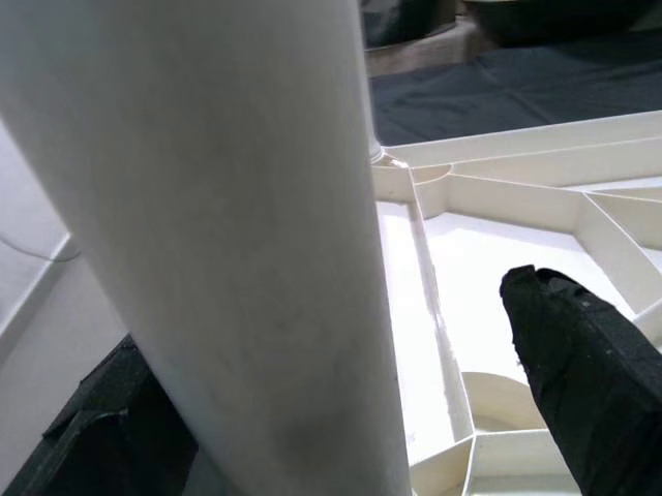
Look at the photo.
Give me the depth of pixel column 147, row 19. About 3.9 cm.
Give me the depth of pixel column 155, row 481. About 6.9 cm.
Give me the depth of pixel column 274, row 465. About 6.4 cm.
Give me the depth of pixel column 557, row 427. About 7.7 cm.
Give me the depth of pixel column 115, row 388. About 6.4 cm.
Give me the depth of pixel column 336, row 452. About 6.5 cm.
